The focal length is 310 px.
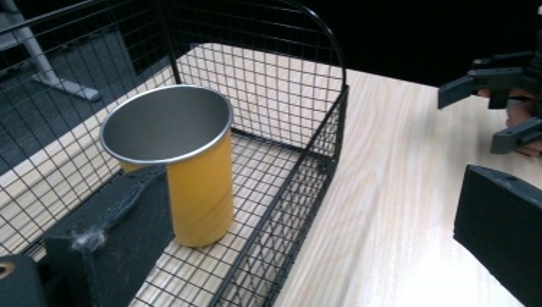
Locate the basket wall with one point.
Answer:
(326, 149)

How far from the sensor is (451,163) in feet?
1.112

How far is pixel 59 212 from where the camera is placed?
0.310m

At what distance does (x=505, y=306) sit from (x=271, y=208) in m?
0.204

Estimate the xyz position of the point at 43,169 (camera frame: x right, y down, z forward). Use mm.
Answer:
(-250, 18, 355)

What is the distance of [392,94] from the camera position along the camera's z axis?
1.467 feet

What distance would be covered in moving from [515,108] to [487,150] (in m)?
0.054

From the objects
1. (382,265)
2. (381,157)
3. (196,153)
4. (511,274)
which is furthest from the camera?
(381,157)

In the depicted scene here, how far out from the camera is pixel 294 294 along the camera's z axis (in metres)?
0.244

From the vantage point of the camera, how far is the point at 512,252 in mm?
73

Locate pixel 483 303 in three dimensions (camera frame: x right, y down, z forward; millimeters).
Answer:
(163, 115, 229)

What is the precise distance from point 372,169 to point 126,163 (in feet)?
0.815

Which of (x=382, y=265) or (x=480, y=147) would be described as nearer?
(x=382, y=265)

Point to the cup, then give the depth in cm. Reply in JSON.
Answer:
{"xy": [189, 170], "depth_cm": 19.3}

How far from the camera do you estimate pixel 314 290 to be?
24.4 cm

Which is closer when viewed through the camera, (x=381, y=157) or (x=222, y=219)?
(x=222, y=219)

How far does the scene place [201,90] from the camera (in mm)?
240

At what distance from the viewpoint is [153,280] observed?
255mm

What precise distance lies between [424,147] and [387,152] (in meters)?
0.047
